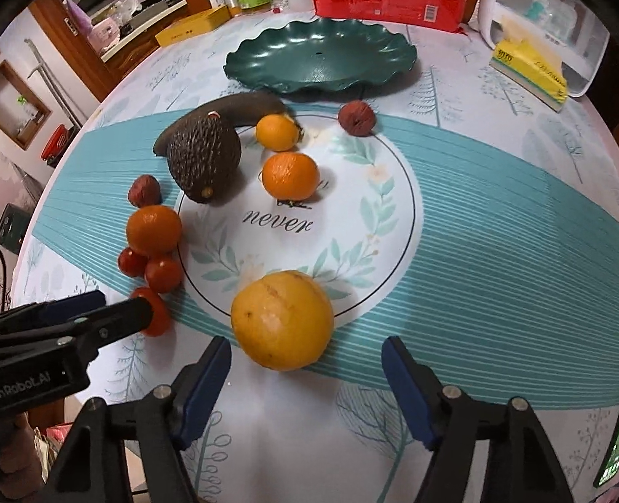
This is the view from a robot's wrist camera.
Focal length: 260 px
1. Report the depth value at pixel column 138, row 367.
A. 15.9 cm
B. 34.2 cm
A
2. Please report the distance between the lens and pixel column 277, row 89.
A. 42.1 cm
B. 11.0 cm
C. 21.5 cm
C
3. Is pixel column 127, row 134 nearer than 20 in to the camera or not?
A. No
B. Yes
B
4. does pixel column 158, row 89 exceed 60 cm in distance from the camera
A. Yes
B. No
B
